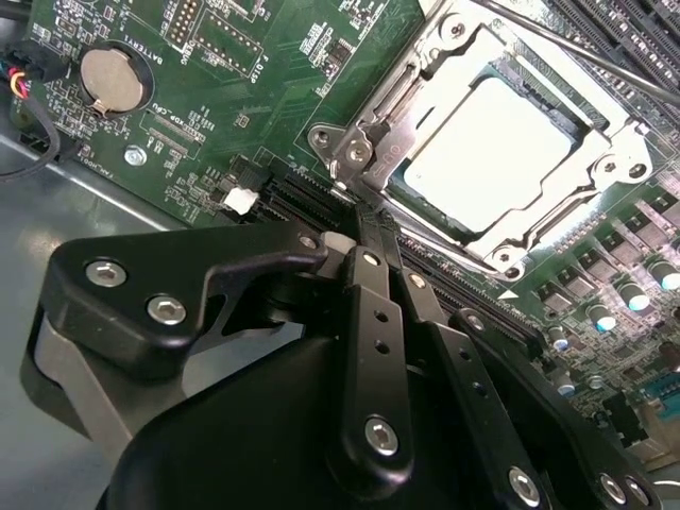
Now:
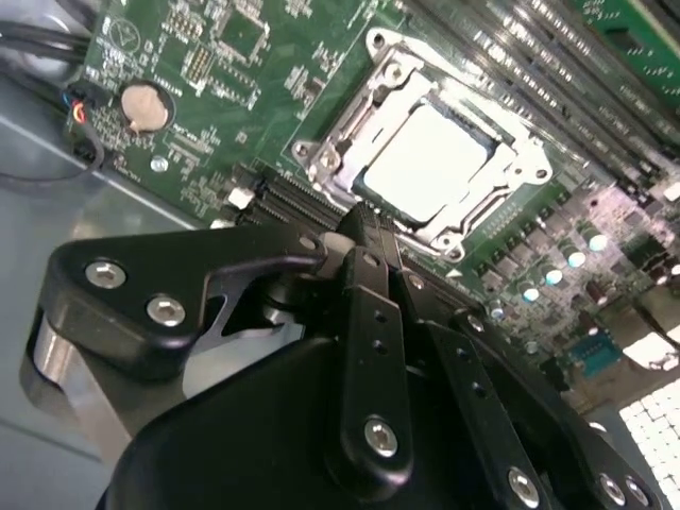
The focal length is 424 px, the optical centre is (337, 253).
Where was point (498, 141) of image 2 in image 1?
[588, 127]
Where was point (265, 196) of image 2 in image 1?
[272, 197]
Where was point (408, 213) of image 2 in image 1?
[459, 220]
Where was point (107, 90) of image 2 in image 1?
[64, 57]
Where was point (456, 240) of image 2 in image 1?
[517, 256]
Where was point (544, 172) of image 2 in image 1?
[641, 168]
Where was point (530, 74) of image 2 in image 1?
[642, 32]
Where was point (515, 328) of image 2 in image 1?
[578, 360]
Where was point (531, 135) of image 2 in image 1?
[631, 119]
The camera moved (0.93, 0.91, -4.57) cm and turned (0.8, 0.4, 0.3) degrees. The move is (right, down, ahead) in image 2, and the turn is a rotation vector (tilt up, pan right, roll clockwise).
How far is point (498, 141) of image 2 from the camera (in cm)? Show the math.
Same point in image 1: (588, 127)
Lens distortion: small
Corrected for the turn = (588, 127) rotated by (-0.8, -0.4, -0.3) degrees = (582, 133)
Shift in x = 582 − 498 = 84 px
Pixels from centre = 582 − 337 = 245 px
Depth = (focal length × move right − pixels from centre × move ahead) / shift = (424 × 0.93 − 245 × (-4.57)) / 84 = (394.32 − (-1119.65)) / 84 = 1513.97 / 84 = 18.0 cm
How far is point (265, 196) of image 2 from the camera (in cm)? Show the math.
Same point in image 1: (272, 197)
Lens distortion: small
Corrected for the turn = (272, 197) rotated by (-0.8, -0.4, -0.3) degrees = (269, 203)
Shift in y = 203 − 196 = 7 px, too small to triangulate
Depth ≈ 20.0 cm
